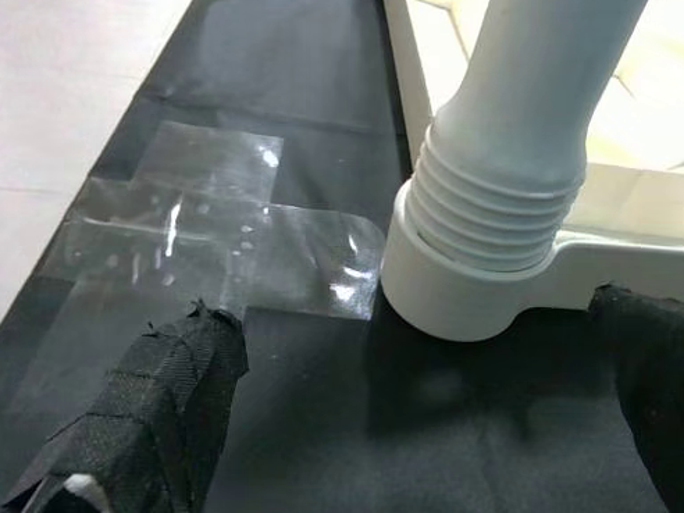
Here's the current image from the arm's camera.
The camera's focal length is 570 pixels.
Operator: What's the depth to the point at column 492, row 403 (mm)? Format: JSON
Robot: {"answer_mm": 184}
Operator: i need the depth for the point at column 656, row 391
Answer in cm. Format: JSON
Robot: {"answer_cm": 8}
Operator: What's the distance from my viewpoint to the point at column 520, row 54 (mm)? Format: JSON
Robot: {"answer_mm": 137}
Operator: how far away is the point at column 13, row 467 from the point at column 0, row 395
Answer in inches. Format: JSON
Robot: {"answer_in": 1}
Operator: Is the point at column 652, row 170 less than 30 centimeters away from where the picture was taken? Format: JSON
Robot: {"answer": true}
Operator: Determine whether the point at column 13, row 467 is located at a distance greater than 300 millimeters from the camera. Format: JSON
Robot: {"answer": false}
